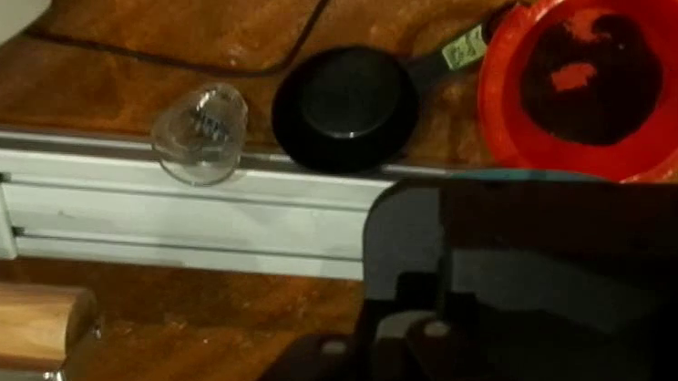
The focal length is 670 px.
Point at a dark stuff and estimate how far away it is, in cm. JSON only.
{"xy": [590, 86], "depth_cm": 44.1}
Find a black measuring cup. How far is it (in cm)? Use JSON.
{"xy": [346, 104], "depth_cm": 44.0}
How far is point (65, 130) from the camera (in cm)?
44.6
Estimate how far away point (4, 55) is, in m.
0.420
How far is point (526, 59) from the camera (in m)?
0.424
